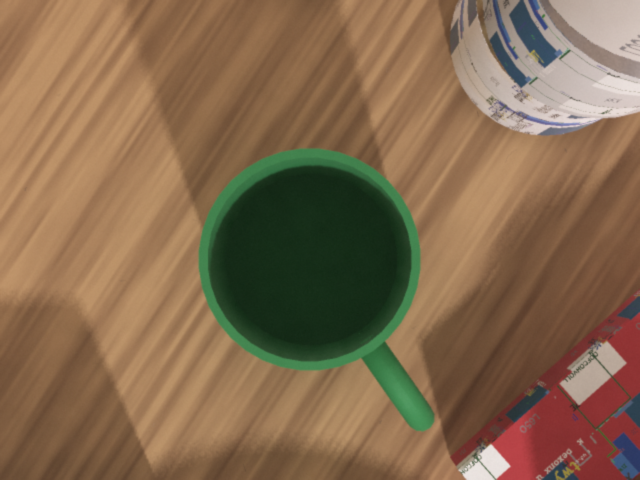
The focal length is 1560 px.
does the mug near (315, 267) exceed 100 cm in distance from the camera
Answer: nope
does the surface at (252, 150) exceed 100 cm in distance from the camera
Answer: nope
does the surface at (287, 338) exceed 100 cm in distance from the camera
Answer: nope
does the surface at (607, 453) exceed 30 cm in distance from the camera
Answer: yep
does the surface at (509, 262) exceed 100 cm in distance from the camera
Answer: nope
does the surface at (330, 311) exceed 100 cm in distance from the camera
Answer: nope
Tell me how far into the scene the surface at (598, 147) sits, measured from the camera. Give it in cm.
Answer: I'd estimate 61.0 cm.
